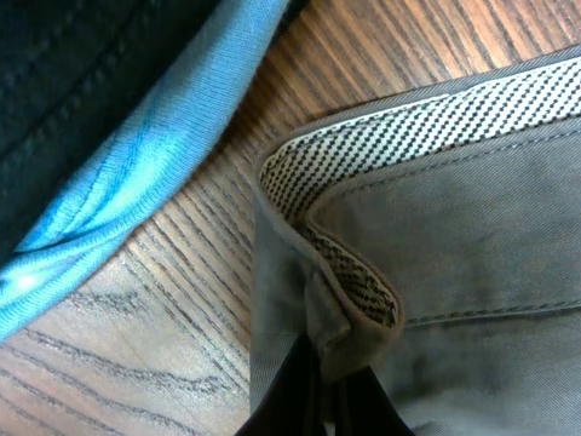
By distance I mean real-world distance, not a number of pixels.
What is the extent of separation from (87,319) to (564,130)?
4.93 inches

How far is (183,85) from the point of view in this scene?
0.240ft

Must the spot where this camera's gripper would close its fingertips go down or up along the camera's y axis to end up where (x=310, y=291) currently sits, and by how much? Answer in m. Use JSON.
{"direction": "up", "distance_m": 0.017}

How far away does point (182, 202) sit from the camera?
0.098 metres

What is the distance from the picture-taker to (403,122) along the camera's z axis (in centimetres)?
8.6

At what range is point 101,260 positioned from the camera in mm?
98

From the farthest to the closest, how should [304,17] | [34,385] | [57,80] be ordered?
[34,385] → [304,17] → [57,80]

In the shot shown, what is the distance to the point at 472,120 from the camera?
0.084 m

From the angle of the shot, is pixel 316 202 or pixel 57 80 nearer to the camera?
pixel 57 80

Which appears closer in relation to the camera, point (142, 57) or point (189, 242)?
point (142, 57)

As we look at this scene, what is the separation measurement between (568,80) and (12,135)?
0.353 ft

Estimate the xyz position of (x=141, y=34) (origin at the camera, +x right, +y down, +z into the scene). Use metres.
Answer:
(-0.024, -0.029, 0.065)

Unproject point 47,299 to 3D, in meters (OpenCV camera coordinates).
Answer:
(-0.058, 0.020, 0.100)

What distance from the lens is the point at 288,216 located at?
0.093 metres

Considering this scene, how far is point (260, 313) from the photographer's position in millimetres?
99

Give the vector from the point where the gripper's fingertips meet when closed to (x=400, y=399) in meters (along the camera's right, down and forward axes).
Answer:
(0.020, 0.013, 0.004)

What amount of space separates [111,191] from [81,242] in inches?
0.63

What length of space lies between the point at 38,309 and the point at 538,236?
0.122 metres

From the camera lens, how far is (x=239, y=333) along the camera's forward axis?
0.104 metres

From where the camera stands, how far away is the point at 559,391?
0.308 ft

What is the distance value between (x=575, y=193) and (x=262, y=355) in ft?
0.281

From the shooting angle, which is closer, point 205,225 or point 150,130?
point 150,130

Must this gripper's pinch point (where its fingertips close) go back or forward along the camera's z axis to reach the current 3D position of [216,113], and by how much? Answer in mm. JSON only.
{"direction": "back", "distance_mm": 17}

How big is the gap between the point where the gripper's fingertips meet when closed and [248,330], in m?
0.022

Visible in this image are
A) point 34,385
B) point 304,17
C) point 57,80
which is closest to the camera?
point 57,80

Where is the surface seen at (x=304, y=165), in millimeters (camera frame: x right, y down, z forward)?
(3, -12, 90)

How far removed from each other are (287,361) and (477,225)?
5.3 centimetres
